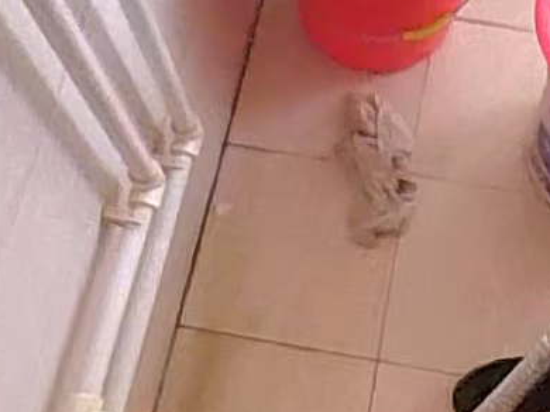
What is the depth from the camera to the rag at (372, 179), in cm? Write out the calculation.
Edge pixels: (366, 91), (388, 239)
Real size across the line of sight ~ 23.4 cm
Apparent size = sqrt((388 - 366)**2 + (239 - 91)**2) = 150 px
Focal length ~ 860 px
Distance from the camera = focal length * real size / apparent size = 860 * 23.4 / 150 = 134.2 cm
